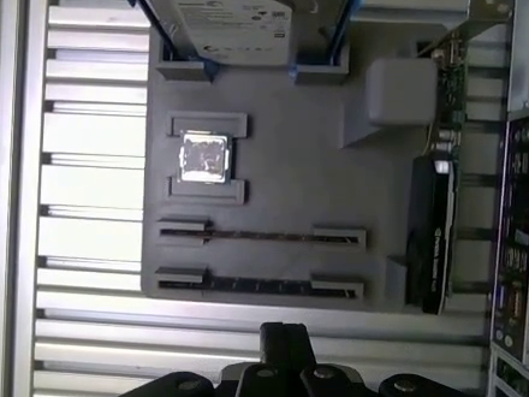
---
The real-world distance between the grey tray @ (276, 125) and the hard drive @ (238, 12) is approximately 11.2 cm.
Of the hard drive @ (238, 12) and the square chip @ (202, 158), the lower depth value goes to the hard drive.
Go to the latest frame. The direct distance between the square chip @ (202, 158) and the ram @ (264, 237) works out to 7.1 cm.
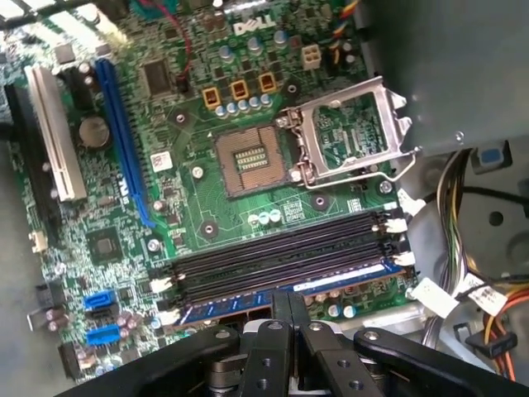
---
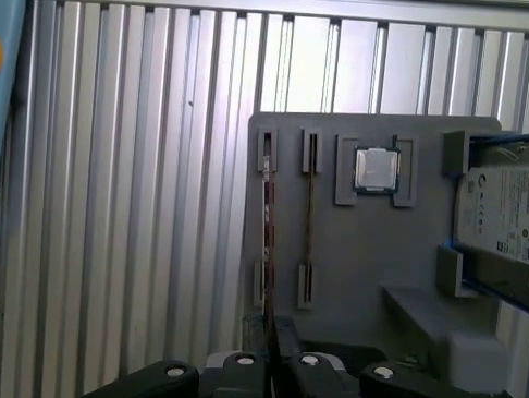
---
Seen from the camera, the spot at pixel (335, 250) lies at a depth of 36.5 cm.
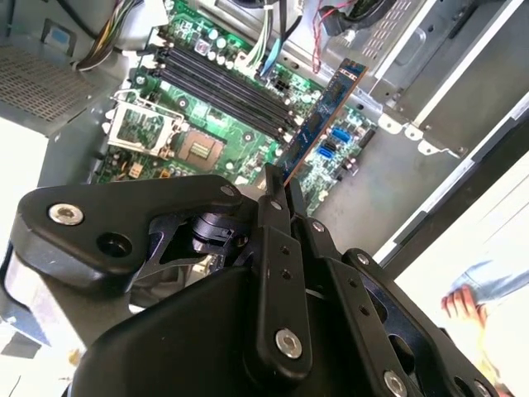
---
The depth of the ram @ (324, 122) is 14.4 cm.
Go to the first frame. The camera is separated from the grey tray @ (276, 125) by 34.1 cm.
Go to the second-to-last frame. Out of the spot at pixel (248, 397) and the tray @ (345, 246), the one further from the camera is the tray @ (345, 246).
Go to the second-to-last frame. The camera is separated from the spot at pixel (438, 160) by 36.0 cm.
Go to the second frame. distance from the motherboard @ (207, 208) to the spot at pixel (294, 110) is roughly 8.4 cm
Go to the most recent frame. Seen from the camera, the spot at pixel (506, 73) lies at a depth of 23.5 cm.
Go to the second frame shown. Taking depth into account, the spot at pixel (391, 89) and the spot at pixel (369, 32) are 4.4 cm apart.
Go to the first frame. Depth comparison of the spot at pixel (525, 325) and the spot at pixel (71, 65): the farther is the spot at pixel (71, 65).
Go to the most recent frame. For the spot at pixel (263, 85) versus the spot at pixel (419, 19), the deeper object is the spot at pixel (263, 85).
